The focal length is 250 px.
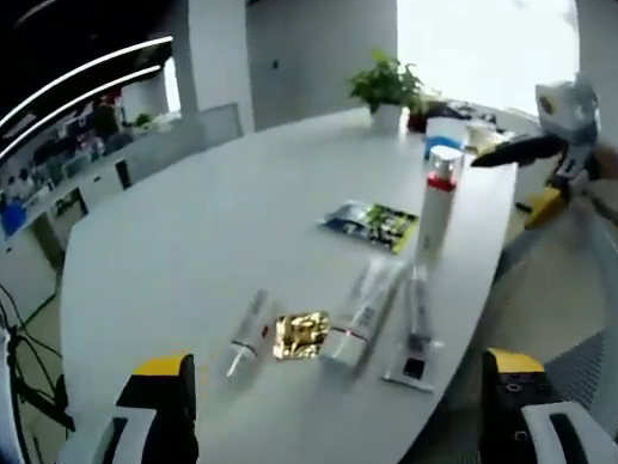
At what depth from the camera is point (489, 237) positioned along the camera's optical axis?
1.239 feet

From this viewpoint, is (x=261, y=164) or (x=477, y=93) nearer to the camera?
(x=261, y=164)

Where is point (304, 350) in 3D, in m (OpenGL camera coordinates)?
(-0.007, -0.132, -0.260)

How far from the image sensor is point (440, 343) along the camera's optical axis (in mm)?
239

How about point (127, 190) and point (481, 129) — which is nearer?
point (127, 190)

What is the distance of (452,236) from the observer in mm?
394

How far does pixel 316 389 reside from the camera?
221 mm

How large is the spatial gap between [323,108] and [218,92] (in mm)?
1212

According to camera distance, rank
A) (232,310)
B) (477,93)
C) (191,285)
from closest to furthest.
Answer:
(232,310) < (191,285) < (477,93)

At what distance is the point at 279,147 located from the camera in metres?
0.925

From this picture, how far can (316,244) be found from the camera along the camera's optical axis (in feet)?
1.363

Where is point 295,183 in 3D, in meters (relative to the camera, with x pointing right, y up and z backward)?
(-0.033, 0.120, -0.623)

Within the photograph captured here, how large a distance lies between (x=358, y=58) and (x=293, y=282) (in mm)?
2639

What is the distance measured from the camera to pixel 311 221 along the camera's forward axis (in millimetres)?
472

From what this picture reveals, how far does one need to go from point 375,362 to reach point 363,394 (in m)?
0.039

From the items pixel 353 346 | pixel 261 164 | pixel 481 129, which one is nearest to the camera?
pixel 353 346

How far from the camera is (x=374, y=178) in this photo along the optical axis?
1.993 feet

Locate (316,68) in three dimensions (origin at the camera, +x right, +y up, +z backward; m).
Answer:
(0.043, 1.861, -2.458)

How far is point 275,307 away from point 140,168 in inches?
42.78

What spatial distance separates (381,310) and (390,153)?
62.8 cm

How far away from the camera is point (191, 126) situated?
1.102 metres

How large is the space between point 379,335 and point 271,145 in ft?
2.910

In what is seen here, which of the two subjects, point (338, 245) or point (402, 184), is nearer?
point (338, 245)
